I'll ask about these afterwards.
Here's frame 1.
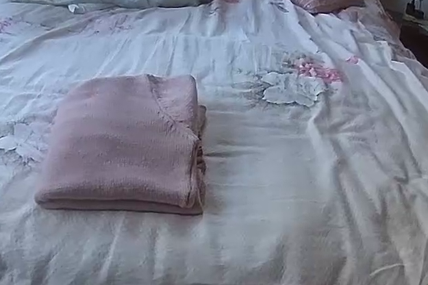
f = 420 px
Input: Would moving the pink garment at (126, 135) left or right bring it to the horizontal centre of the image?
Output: right
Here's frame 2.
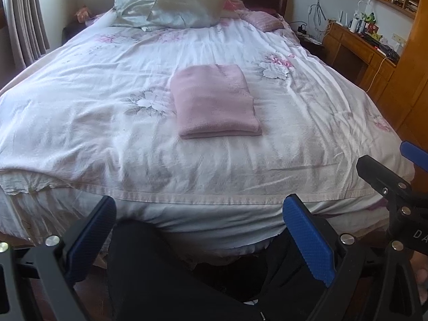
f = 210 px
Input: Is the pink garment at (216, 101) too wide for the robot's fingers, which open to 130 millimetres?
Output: yes
